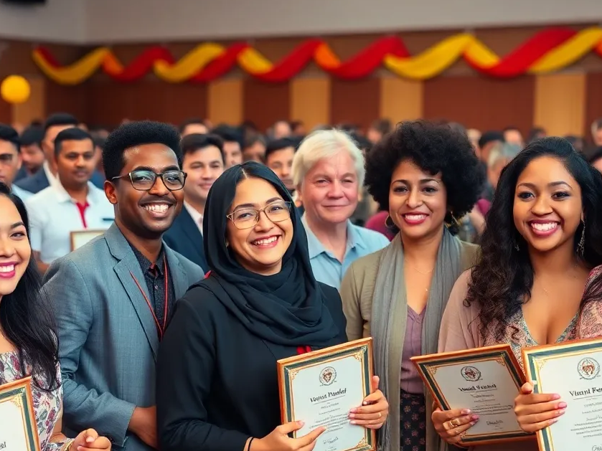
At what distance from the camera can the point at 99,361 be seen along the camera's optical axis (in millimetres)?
2712

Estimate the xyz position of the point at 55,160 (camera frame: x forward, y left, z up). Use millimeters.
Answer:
(6034, 1615, 426)

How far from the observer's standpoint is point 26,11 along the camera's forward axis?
19.1 meters

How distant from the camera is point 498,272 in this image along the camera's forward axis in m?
2.84

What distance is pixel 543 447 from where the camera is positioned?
244 centimetres

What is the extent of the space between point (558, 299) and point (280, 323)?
876mm

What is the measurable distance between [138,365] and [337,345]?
0.61 meters

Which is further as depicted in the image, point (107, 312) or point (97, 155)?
point (97, 155)

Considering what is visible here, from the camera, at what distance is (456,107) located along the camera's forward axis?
53.4 feet

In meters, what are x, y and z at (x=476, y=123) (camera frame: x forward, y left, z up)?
(16.16, -3.02, 1.75)

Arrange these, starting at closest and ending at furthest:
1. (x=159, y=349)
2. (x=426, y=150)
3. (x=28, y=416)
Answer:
1. (x=28, y=416)
2. (x=159, y=349)
3. (x=426, y=150)

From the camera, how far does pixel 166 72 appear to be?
62.6 ft

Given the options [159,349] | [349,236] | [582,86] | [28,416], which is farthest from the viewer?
[582,86]

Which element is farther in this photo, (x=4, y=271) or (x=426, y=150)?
(x=426, y=150)

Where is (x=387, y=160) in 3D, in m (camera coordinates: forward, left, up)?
(3.31, -0.31, 0.23)

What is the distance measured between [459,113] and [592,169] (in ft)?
44.7

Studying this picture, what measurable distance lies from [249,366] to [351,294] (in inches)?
29.0

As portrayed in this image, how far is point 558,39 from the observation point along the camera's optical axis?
49.3ft

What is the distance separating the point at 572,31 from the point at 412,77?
2.78m

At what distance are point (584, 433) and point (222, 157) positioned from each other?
3.10 metres

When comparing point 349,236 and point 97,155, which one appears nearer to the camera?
point 349,236

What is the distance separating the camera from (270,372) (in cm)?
257

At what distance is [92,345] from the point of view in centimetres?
271
